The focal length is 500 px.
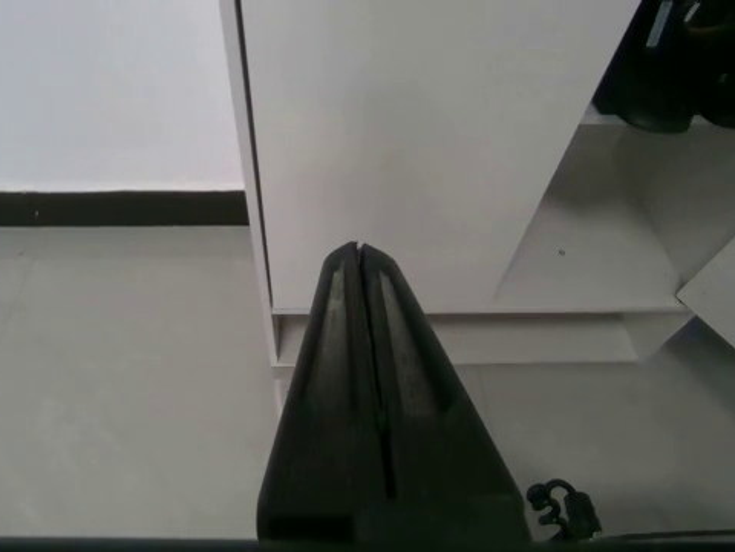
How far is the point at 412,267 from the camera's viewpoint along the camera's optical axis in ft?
1.337

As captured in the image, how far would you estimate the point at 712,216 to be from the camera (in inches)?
17.64

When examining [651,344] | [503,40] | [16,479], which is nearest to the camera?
[503,40]

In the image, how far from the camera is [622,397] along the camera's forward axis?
55.3cm

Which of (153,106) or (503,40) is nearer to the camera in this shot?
(503,40)

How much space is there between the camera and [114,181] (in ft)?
1.839

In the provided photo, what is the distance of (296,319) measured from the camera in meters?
0.547

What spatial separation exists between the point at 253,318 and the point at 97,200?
24.3 centimetres

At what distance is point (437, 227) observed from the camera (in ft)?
1.226

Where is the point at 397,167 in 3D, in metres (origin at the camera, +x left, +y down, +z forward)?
(-0.017, -0.070, 0.327)

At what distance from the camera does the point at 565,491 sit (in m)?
0.483

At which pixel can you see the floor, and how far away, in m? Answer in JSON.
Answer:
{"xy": [29, 385], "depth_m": 0.479}

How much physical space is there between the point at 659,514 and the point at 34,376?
63.1cm

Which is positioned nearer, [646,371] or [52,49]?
[52,49]

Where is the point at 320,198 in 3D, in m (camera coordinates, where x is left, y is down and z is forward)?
(0.034, -0.053, 0.340)

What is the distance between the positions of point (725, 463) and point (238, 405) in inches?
19.21

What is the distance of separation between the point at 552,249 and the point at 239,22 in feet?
1.186

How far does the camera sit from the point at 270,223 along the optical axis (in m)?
0.352
